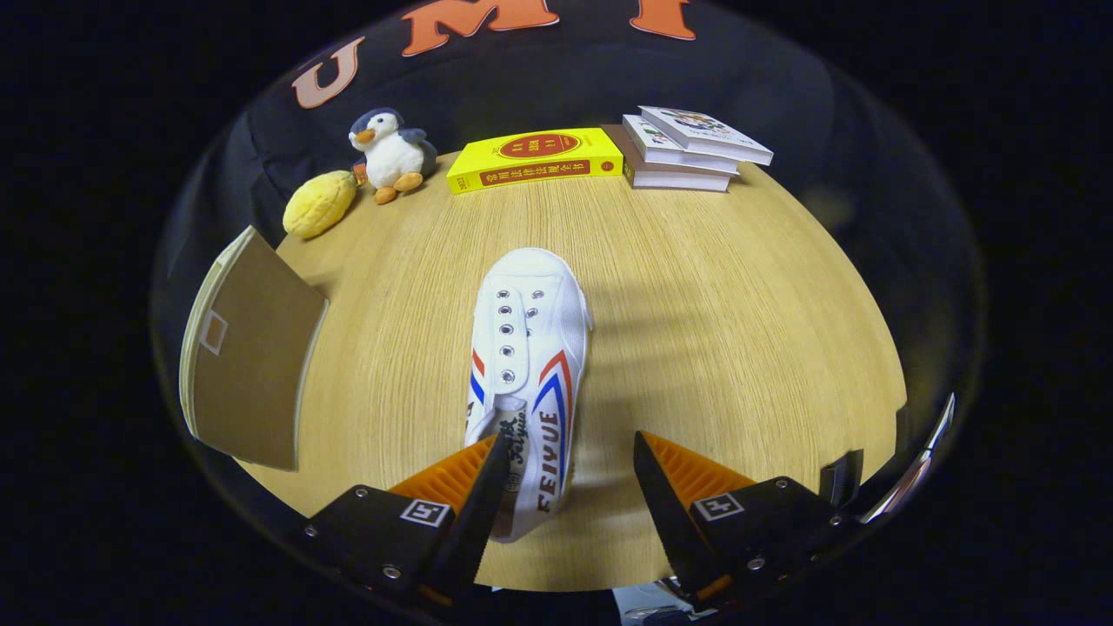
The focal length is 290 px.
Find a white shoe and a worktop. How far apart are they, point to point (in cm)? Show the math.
White shoe: at (529, 366), depth ≈ 16.7 cm
Worktop: at (696, 287), depth ≈ 25.5 cm
Offset in the image plane ≈ 16.4 cm
Depth offset = 25.5 − 16.7 = 8.8 cm
Total distance = √(offset in the image plane² + depth offset²) = √(16.4² + 8.8²) = 18.6 cm
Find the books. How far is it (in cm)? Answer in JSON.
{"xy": [689, 141], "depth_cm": 27.3}
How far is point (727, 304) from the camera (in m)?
0.243
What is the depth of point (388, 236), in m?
0.335
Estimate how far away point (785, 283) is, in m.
0.252
